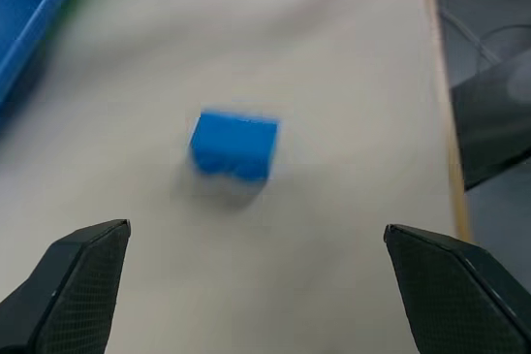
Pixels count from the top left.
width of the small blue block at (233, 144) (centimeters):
3
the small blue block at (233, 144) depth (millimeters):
151
